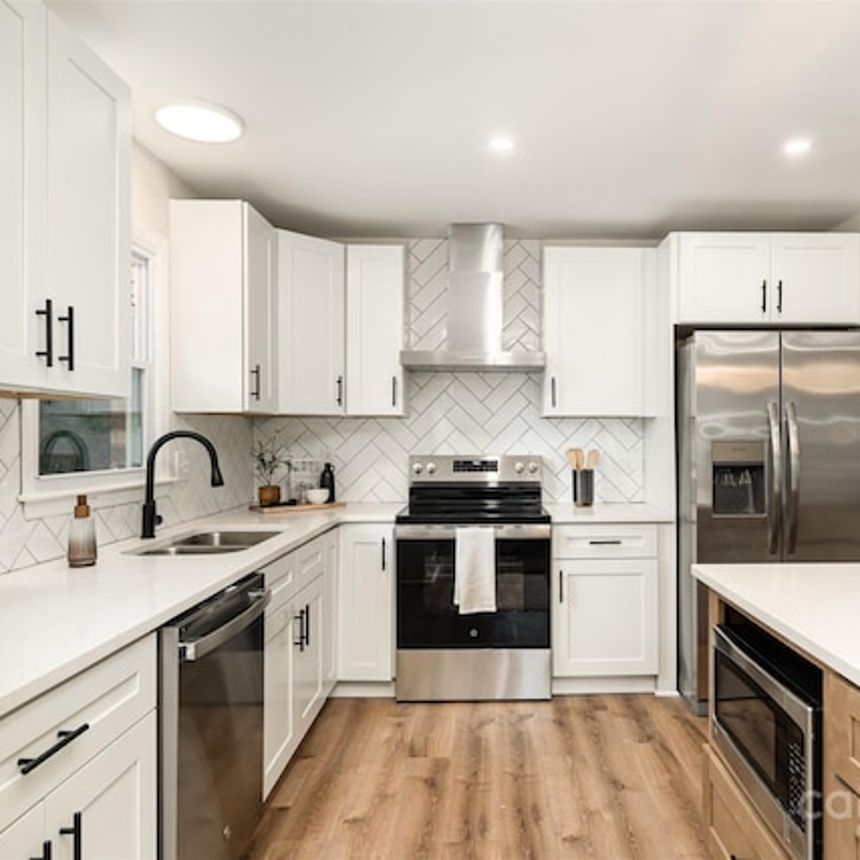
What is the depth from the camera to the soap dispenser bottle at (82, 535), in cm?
197.5
